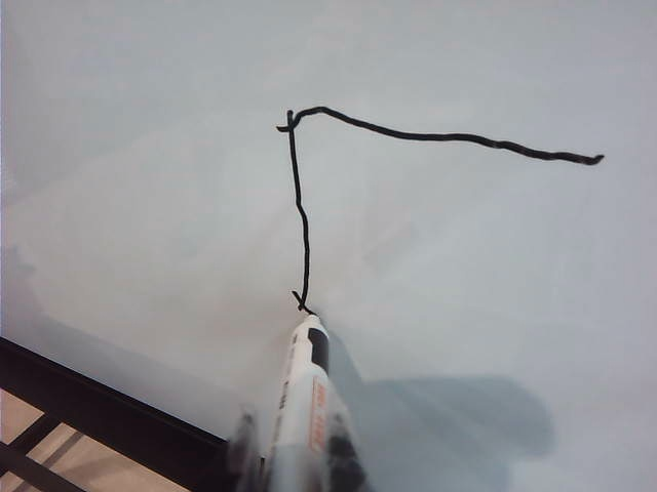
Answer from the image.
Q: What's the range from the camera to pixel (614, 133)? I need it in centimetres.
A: ~11.4cm
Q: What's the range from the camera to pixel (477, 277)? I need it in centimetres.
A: ~15.4cm
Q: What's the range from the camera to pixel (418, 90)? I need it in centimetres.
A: ~13.1cm
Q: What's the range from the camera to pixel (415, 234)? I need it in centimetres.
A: ~15.7cm
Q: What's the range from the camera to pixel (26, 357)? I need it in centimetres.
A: ~41.4cm
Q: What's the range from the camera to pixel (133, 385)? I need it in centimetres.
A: ~34.5cm
